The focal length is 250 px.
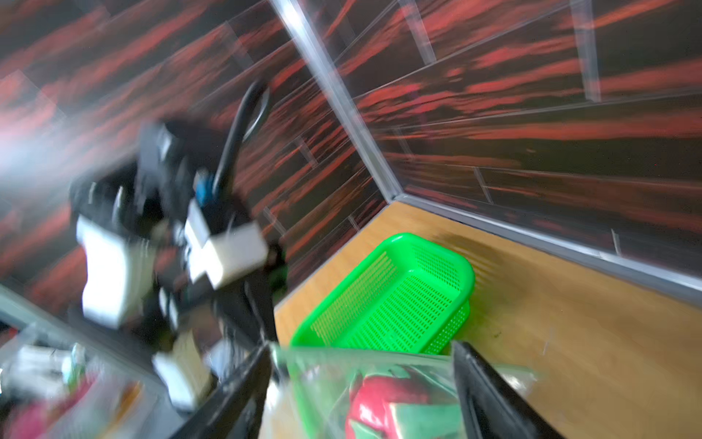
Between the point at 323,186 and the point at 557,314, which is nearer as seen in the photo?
the point at 557,314

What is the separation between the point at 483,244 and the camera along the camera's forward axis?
1.898ft

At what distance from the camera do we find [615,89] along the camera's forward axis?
0.272 m

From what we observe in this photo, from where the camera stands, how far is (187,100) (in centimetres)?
69.7

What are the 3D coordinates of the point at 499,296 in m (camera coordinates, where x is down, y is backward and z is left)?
(0.139, -0.466, -0.274)

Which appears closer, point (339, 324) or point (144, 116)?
point (339, 324)

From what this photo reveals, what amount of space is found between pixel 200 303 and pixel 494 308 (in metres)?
0.471

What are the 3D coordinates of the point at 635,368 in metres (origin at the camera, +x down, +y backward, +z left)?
(0.176, -0.305, -0.349)

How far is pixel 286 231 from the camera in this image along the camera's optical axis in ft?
2.918

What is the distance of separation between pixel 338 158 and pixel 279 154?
209mm

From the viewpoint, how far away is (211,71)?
704 mm

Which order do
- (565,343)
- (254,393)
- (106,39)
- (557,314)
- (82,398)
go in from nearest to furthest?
(254,393), (565,343), (557,314), (106,39), (82,398)

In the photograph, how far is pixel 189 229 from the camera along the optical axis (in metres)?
0.175

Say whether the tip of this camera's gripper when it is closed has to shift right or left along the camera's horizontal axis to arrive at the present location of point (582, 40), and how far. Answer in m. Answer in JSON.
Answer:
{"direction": "right", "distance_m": 0.245}

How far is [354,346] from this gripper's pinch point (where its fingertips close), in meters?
0.524

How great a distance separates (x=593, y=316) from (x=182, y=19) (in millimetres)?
1077

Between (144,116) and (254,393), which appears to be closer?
(254,393)

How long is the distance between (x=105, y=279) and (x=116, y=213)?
4.51 inches

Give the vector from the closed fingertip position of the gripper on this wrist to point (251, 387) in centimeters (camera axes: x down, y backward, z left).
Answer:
(0.4, 1.0, 3.7)

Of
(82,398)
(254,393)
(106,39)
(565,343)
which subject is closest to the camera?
(254,393)

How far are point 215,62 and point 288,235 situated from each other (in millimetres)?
537

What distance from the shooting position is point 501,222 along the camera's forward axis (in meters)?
0.590

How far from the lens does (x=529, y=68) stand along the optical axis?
323 mm

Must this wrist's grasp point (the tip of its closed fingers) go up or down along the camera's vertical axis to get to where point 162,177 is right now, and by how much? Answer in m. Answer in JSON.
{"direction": "up", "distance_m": 0.085}

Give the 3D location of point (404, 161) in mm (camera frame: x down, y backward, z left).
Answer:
(-166, -785, -157)

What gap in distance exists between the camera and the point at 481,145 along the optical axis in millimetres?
480

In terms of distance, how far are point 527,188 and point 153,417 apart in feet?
4.025
